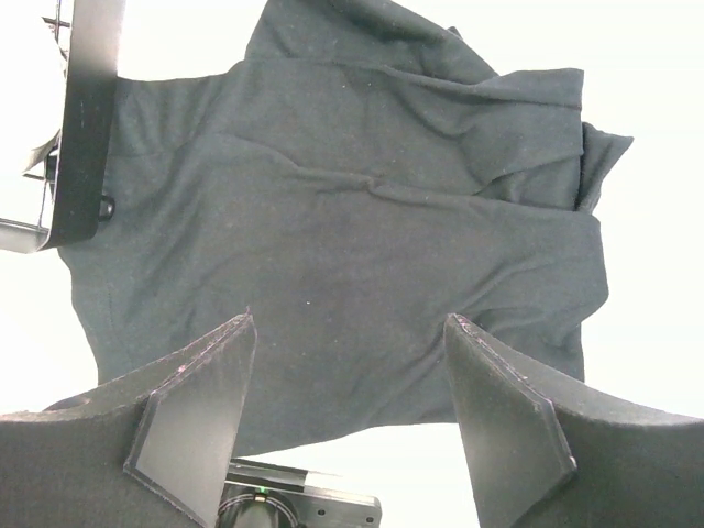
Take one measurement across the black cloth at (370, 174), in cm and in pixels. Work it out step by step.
Actual size ≈ 29.1 cm
Edge pixels: (274, 448), (425, 20)
Apparent size = √((425 - 274)² + (448 - 20)²) = 454 px
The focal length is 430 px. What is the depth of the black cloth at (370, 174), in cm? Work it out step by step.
Depth = focal length × actual size / apparent size = 430 × 29.1 / 454 = 27.6 cm
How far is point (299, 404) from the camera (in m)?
0.30
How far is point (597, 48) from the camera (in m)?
0.28
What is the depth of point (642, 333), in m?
0.32
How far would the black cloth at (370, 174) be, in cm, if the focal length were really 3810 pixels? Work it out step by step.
Depth = focal length × actual size / apparent size = 3810 × 29.1 / 454 = 244.2 cm
